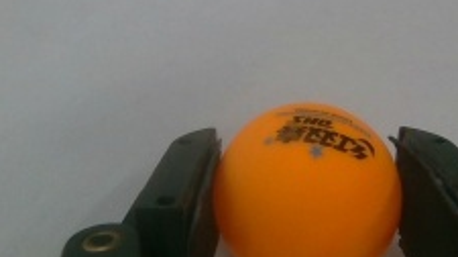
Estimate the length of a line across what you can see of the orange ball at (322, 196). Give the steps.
True span ≈ 3.5 cm
Edges: (214, 196), (399, 196)
Span in pixels = 399 - 214 = 185 px
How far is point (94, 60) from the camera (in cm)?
14.9
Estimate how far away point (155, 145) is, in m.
0.130
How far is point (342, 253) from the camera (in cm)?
7.5
